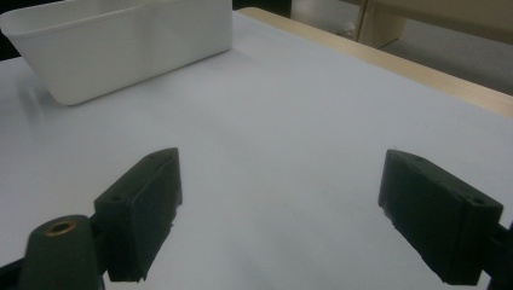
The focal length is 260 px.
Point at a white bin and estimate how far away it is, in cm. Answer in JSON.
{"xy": [94, 45], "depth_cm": 30.0}
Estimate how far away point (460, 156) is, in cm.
25.1
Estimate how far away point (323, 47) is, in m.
0.43
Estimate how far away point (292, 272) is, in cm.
17.8
